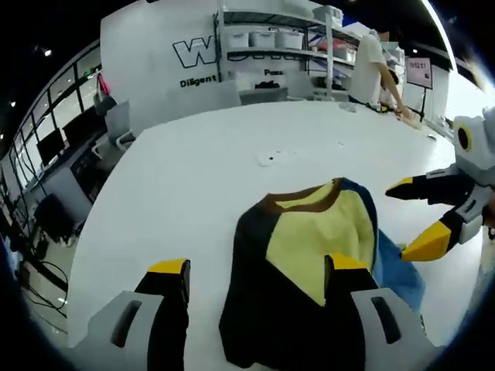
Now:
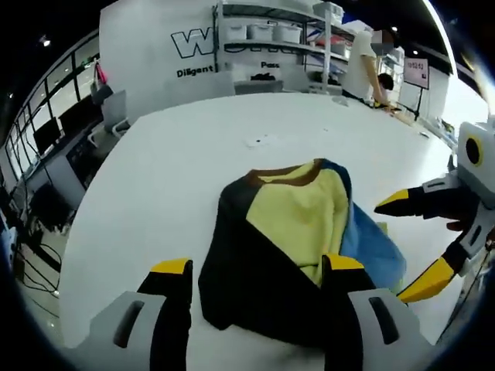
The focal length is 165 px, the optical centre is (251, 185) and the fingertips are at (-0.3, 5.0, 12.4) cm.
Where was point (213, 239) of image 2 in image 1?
[231, 280]
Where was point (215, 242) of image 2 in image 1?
[233, 282]
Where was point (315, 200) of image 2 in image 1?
[338, 230]
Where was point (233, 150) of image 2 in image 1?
[245, 169]
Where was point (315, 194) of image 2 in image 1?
[336, 221]
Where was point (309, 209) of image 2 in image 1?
[332, 241]
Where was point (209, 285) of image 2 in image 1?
[230, 326]
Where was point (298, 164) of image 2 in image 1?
[316, 185]
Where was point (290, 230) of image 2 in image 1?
[313, 266]
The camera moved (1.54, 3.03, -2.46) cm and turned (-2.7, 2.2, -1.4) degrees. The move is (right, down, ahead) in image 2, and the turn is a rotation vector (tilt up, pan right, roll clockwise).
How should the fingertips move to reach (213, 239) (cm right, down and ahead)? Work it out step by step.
In image 1: (231, 280)
Lens distortion: too large to triangulate
Depth by eye ≈ 19.0 cm
Right of the camera ≈ -4.7 cm
Down from the camera ≈ 6.6 cm
Offset = (right, down, depth) − fingertips = (-4.7, 6.6, 19.0) − (-0.3, 5.0, 12.4) = (-4.4, 1.6, 6.6) cm
Between the fingers? no
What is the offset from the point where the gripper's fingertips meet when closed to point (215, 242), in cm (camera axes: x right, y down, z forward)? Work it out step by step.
In image 1: (233, 282)
Lens distortion: too large to triangulate
Depth by eye ≈ 18.4 cm
Right of the camera ≈ -4.3 cm
Down from the camera ≈ 6.7 cm
Offset = (right, down, depth) − fingertips = (-4.3, 6.7, 18.4) − (-0.3, 5.0, 12.4) = (-4.0, 1.7, 6.0) cm
Between the fingers? no
